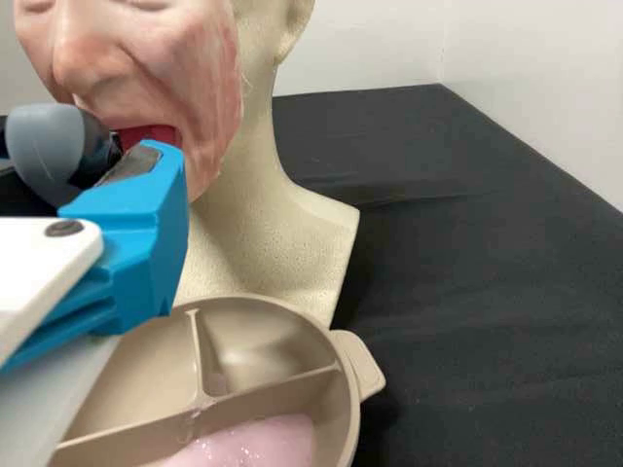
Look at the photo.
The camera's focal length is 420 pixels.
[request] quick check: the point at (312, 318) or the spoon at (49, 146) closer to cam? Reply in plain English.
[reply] Comparing how far the point at (312, 318) and the spoon at (49, 146) are from the camera, the nearer is the spoon at (49, 146).
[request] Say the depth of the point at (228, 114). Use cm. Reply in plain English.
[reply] The camera sees the point at (228, 114) at a depth of 24.9 centimeters.
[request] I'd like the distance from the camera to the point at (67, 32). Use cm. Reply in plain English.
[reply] In camera coordinates, the point at (67, 32) has a depth of 19.0 centimeters.
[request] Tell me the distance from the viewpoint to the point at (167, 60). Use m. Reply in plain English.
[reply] The point at (167, 60) appears at a camera distance of 0.204 meters.
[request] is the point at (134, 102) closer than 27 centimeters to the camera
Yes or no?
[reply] Yes
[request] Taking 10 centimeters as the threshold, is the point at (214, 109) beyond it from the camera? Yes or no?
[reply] Yes
